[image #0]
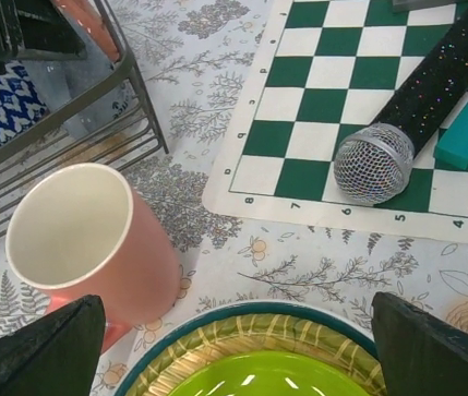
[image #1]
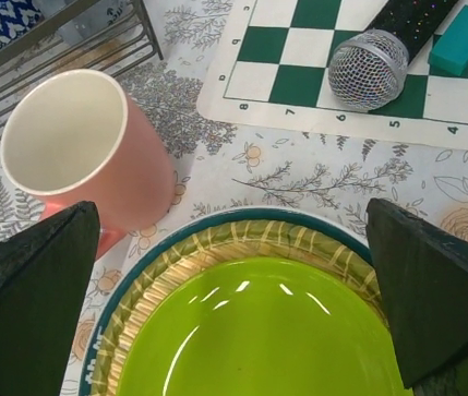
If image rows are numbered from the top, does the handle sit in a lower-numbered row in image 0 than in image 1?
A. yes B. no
B. no
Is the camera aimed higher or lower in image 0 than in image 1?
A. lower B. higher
B. higher
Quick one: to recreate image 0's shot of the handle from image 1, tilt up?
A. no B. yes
B. yes
